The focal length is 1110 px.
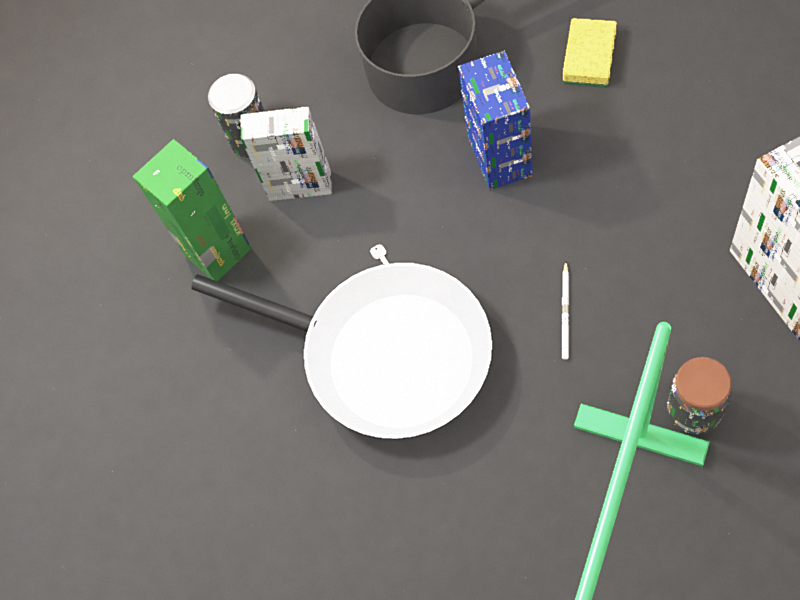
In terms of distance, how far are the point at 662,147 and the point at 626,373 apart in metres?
0.340

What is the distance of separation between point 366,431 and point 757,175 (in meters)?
0.553

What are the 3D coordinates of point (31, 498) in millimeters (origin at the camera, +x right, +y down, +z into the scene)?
(-477, 257, 1431)

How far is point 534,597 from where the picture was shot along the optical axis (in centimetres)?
129.7

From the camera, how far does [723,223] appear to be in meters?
1.470

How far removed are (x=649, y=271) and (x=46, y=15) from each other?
1.042 meters

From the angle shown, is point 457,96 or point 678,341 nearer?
point 678,341

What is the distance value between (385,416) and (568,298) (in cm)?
28.5

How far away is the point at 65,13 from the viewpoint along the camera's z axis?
1.776m

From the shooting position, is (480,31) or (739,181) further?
(480,31)

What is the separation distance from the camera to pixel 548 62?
1.615m

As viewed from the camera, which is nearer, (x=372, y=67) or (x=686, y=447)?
(x=686, y=447)

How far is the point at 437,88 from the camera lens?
1553 mm

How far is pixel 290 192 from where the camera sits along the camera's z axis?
5.108 ft

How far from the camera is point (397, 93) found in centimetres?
156.6

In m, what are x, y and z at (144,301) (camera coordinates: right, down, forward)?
(-0.354, 0.002, 1.533)

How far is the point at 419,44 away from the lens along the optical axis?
1.654 meters
